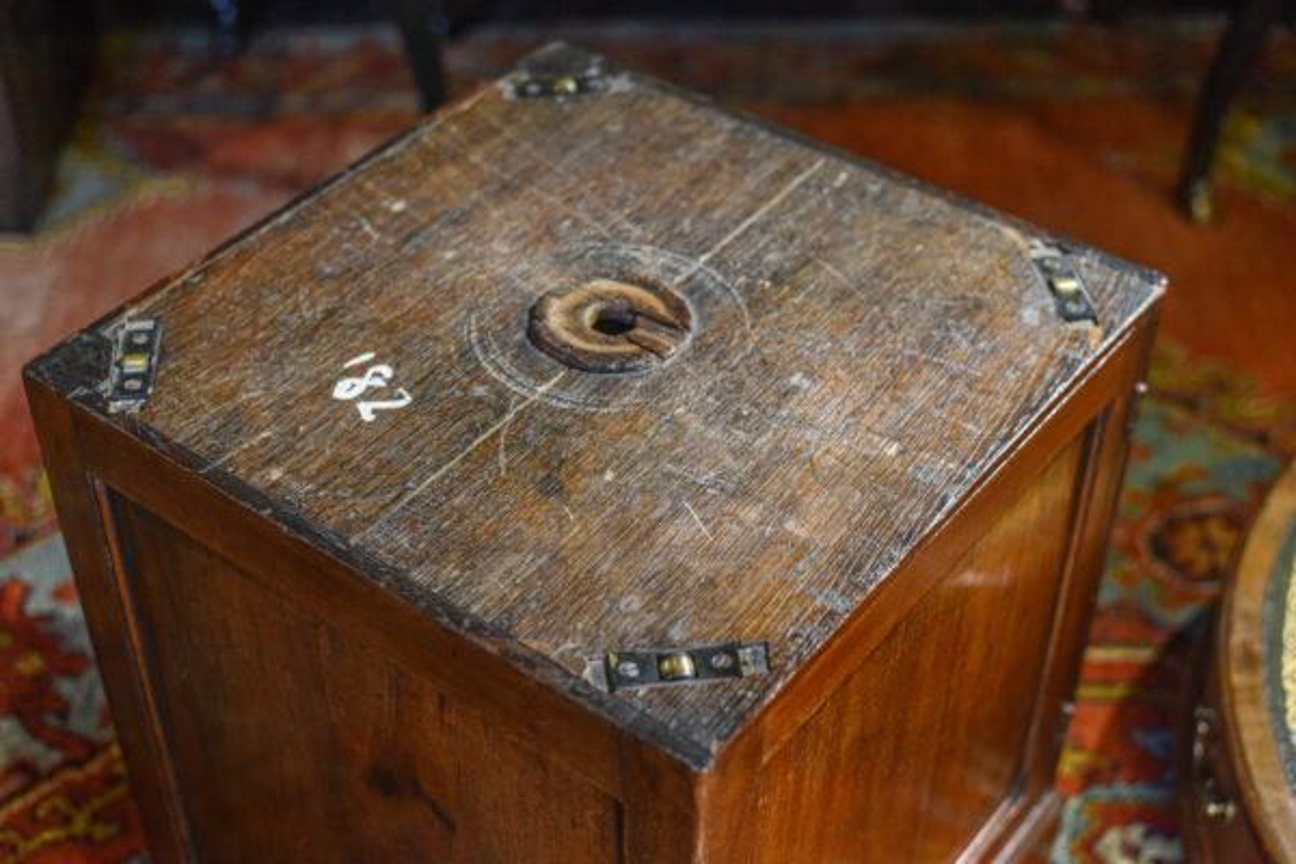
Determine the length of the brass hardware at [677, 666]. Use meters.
around 0.08 metres
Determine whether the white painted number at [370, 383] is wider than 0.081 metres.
No
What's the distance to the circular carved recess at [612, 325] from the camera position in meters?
Close to 1.31 metres.
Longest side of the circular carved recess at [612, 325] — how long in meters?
0.08 metres.
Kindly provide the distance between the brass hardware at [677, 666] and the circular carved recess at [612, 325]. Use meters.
Approximately 0.25 metres.
